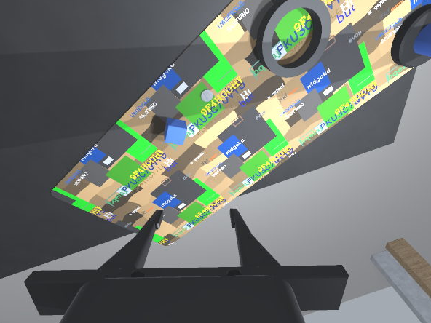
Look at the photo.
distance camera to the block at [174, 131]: 373 mm
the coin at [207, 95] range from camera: 381 mm
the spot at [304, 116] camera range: 448 mm
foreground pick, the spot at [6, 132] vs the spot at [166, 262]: the spot at [6, 132]
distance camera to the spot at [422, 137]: 1790 mm
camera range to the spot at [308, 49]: 372 mm
